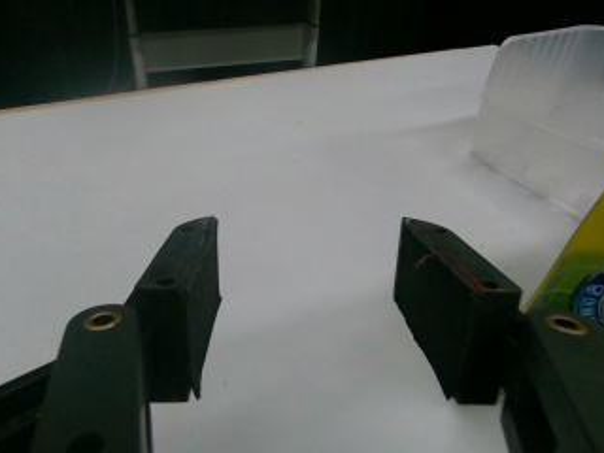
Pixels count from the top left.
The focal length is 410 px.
Please determine how far apart the point at <255, 304> and the point at <236, 50> are. Measure in millimeters. No need to be exact. Digits only.
1691
Please determine how far apart the point at <289, 199> and the point at <31, 308> are. Measure in millimeters. No need to be exact. Digits only.
175
Please determine how far apart the point at <357, 29> and the point at <6, 257> are. Measure in millimeters. No need to be exact. Digits only.
1837
Who is nearer to the camera, the point at <6, 257> or the point at <289, 199>?
point at <6, 257>
Which is the more faraway one, the point at <353, 184> or the point at <357, 29>?
point at <357, 29>
The point at <236, 50> nearer to the lens than the point at <31, 308>? True or false?
False.
How far away does the point at <255, 304> sit from the point where this was shot (millimeters)? No need to be exact. Digits only.
222
